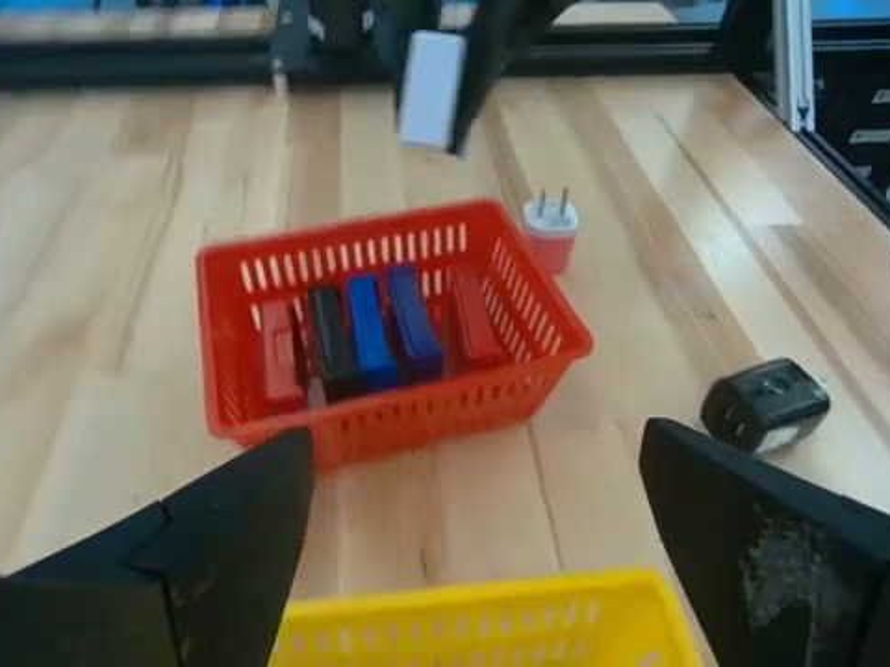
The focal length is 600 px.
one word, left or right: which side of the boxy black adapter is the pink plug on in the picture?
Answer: left
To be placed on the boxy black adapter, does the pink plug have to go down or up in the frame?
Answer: down
